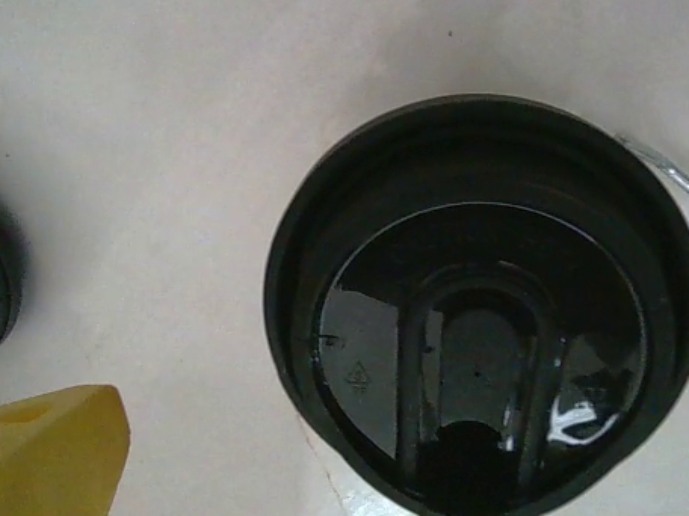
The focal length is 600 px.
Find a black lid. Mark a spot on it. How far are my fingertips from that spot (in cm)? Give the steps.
Where the fingertips would meet: at (421, 417), depth: about 9.4 cm
Black lid: at (484, 288), depth: about 10.2 cm
Forward = object depth - fingertip depth = 10.2 - 9.4 = 0.8 cm
Right of the fingertips: about 1.1 cm
Down from the fingertips: about -1.9 cm
Total distance = sqrt(forward^2 + right^2 + down^2) = sqrt(0.8^2 + 1.1^2 + (-1.9)^2) = 2.3 cm
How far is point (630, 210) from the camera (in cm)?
10.6
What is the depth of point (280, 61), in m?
0.215
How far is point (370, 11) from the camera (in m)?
0.208
